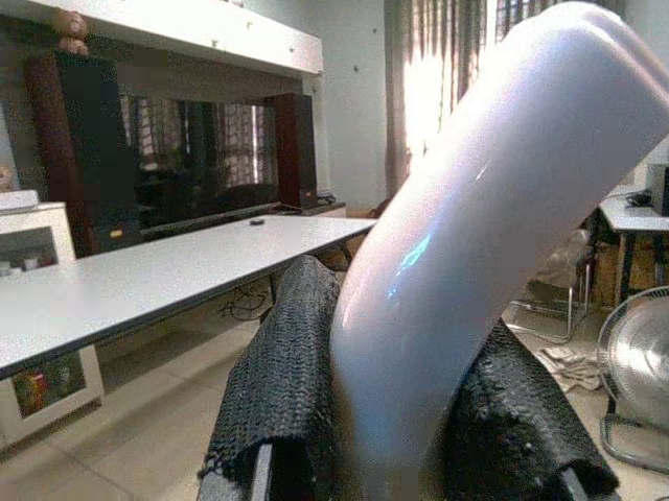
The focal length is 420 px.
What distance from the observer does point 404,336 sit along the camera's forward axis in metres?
0.061

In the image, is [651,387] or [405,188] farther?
[651,387]

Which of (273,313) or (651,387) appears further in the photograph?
(651,387)

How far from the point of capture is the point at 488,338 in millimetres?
68

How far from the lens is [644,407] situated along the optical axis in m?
1.081

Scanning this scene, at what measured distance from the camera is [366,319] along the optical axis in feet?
0.209

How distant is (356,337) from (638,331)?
1330mm

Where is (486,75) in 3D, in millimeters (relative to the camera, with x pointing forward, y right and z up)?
(69, 25, 28)

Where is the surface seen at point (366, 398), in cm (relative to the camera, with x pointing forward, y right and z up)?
(6.3, 0.5, -2.3)

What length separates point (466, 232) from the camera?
6.1 cm

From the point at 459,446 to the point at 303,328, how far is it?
29 millimetres

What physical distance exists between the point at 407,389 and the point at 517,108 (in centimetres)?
4.4

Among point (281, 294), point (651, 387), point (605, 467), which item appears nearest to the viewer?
point (605, 467)

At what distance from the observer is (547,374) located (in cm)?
6.4

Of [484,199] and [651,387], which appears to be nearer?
[484,199]

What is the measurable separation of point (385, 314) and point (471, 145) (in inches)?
1.12

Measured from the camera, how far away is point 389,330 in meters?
0.062

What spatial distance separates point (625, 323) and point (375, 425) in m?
1.330

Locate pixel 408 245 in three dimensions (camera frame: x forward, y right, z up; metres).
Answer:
(0.063, 0.011, 0.000)

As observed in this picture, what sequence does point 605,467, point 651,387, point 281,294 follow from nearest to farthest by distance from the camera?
point 605,467 → point 281,294 → point 651,387

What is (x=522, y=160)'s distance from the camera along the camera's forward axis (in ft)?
0.199

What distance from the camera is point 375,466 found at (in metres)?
0.065
